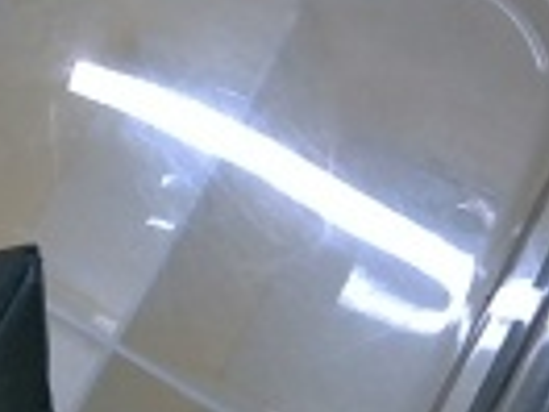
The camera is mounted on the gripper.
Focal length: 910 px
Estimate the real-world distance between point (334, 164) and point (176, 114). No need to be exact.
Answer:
4 cm
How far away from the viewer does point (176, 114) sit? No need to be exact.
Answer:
20 cm
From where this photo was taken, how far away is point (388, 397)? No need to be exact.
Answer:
17 cm
